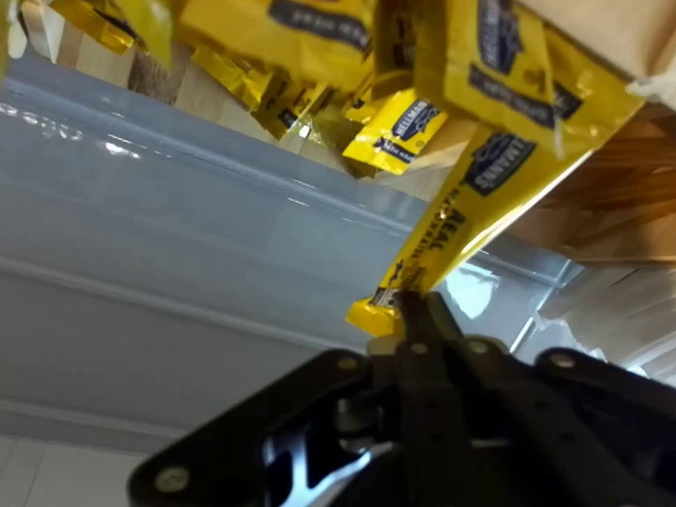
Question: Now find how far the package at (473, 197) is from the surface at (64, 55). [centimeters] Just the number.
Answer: 18.5

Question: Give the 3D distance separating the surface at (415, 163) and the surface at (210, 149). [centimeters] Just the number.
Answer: 13.4

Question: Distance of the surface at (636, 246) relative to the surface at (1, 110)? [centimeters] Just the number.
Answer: 36.2

